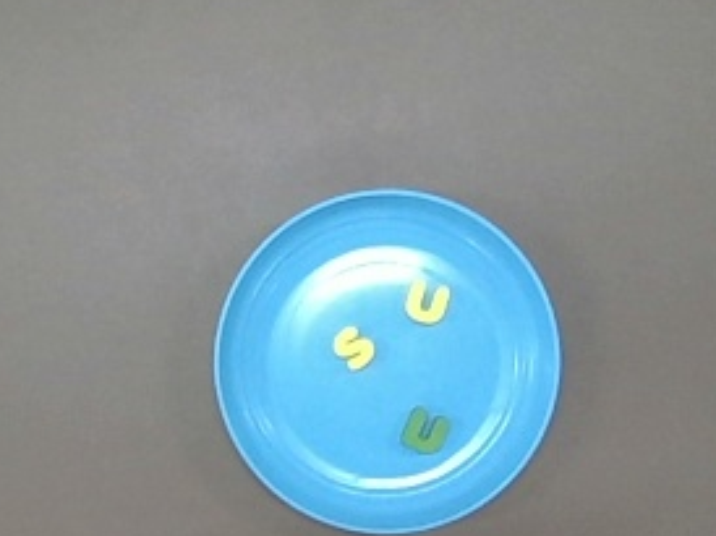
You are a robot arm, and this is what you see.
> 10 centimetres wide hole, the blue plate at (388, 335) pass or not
no
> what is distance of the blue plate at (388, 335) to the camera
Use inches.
23.5 inches
